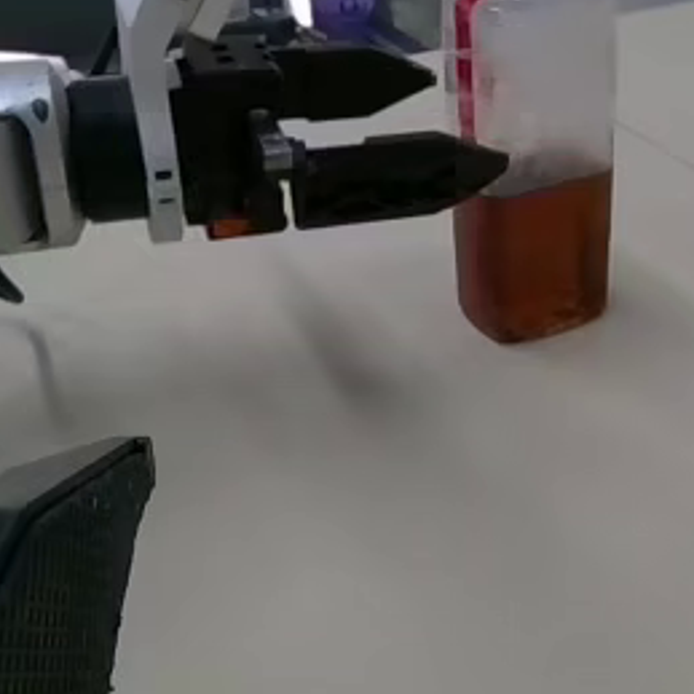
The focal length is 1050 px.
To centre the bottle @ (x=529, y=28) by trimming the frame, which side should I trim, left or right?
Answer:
left
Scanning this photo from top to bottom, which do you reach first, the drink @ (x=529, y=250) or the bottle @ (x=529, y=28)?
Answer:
the bottle
